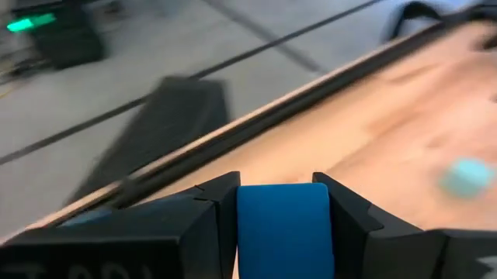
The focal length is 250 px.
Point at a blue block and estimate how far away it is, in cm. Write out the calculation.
Location: (283, 231)
Endpoints: (238, 234), (331, 230)
Size in the image = √((331 − 238)² + (234 − 230)²) = 93 px
True size ≈ 2.8 cm
Distance = focal length × true size ÷ size in the image = 250 × 2.8 ÷ 93 = 7.5 cm
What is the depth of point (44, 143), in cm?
154.1
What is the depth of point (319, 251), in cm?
7.5
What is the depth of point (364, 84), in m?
0.395
